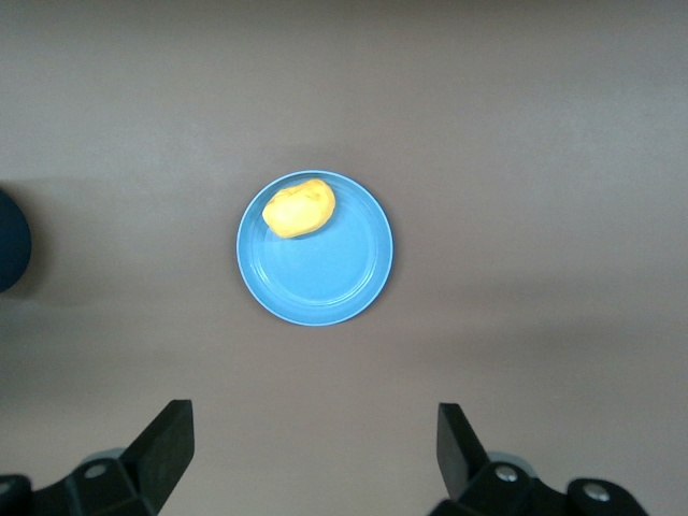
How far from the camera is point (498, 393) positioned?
0.57 meters

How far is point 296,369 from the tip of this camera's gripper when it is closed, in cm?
42.2

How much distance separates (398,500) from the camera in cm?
59.0

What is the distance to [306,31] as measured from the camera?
52.2 cm

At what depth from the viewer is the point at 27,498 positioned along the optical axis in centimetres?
10.1

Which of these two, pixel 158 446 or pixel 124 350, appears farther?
pixel 124 350

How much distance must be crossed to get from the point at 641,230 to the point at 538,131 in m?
0.19

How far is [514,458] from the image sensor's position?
0.58 metres

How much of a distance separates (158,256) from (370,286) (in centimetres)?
28.8

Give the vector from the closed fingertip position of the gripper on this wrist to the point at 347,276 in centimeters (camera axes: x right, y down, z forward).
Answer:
(1.2, -3.7, 38.5)

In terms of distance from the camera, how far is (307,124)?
53.5 centimetres

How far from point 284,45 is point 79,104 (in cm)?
28.1

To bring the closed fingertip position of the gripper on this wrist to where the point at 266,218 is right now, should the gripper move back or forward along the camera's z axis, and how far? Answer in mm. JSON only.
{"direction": "forward", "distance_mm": 344}

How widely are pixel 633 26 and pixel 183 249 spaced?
0.64 meters

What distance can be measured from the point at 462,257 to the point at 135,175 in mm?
446

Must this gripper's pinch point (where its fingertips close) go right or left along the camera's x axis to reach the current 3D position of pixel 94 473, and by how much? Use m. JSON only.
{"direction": "left", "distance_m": 0.053}

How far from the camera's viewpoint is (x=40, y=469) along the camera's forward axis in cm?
59.9

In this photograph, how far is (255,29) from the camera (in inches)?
20.62

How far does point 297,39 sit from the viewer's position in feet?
1.72

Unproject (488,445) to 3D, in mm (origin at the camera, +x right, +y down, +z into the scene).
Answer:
(198, 259, 576)

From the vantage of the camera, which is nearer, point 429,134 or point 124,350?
point 429,134

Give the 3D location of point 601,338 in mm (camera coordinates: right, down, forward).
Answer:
(342, 105, 554)

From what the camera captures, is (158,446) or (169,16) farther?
(169,16)

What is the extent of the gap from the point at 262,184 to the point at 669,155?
0.52 metres

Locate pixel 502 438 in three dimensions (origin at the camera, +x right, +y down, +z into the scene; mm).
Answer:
(217, 248, 574)
